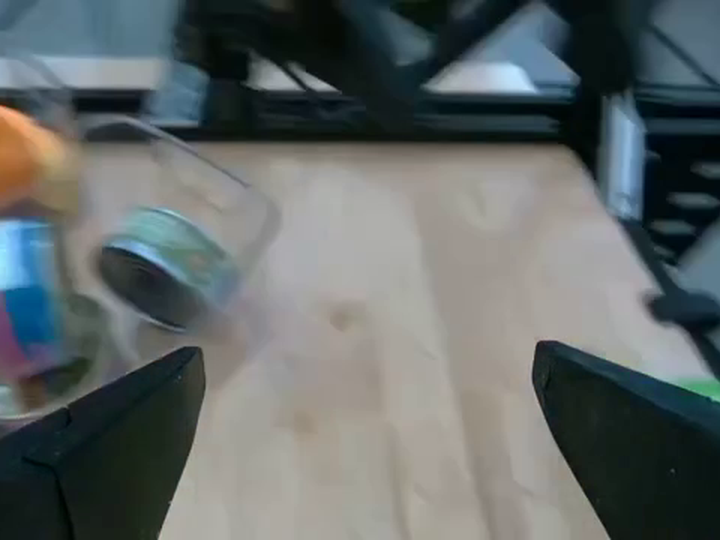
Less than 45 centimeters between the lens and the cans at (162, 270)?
yes
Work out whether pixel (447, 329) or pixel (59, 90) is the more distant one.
pixel (59, 90)
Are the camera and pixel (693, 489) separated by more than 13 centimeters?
no
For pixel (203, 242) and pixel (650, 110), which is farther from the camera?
pixel (650, 110)
